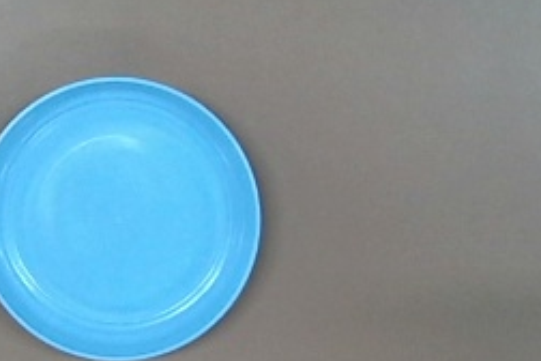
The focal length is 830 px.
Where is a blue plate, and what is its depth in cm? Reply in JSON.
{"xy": [117, 194], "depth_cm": 59.3}
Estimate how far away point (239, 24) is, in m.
0.585
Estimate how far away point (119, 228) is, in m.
0.595
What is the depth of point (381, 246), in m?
0.603
